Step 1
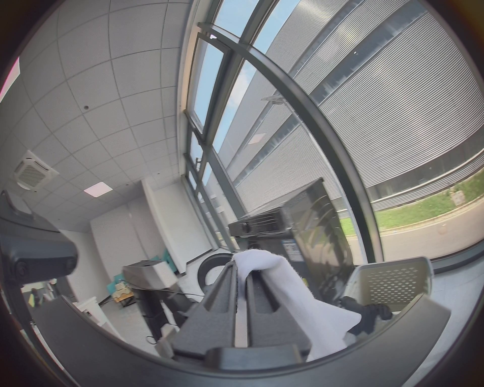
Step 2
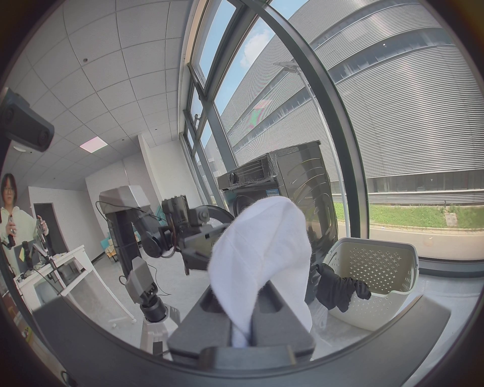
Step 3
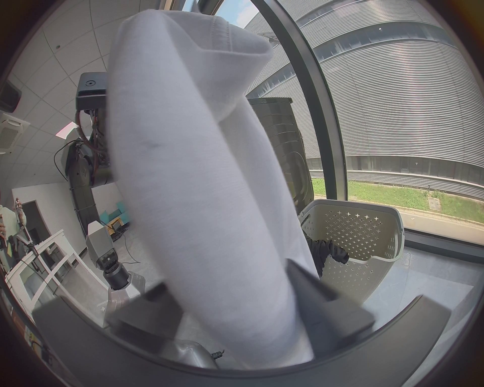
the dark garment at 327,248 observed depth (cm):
32.2
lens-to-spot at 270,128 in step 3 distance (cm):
46.3
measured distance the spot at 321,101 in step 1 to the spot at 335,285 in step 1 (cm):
99.5
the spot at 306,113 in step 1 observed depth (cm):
58.3
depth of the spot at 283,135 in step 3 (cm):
50.2
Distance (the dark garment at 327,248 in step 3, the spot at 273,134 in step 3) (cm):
43.8
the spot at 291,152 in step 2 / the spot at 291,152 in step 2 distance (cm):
0.2
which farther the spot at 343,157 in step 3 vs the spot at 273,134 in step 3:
spot at 343,157 in step 3
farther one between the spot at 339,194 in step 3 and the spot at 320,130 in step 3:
spot at 339,194 in step 3
